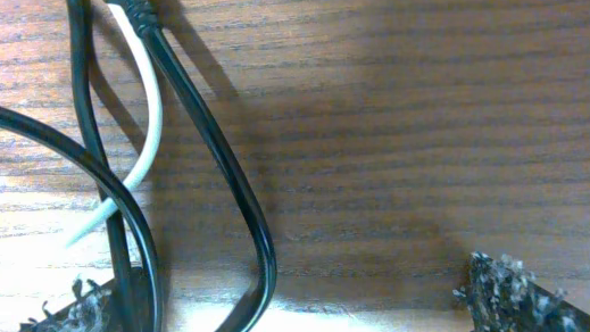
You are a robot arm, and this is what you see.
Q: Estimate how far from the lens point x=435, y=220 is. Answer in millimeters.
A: 93 mm.
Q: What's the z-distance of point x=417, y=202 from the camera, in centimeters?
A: 9.3 cm.
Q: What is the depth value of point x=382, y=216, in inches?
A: 3.7 in.
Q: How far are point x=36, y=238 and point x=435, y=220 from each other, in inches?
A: 4.1 in.
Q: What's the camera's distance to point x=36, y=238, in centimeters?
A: 9.6 cm.
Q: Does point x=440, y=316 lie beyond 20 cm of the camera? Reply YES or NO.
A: NO.
